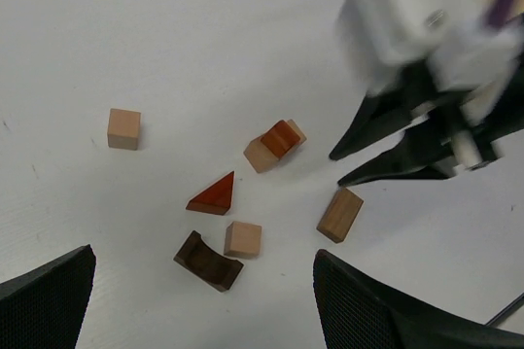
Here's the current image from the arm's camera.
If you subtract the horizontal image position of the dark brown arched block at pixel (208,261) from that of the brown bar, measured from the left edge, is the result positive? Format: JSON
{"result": "yes"}
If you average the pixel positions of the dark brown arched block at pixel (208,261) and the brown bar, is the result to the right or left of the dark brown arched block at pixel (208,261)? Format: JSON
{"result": "right"}
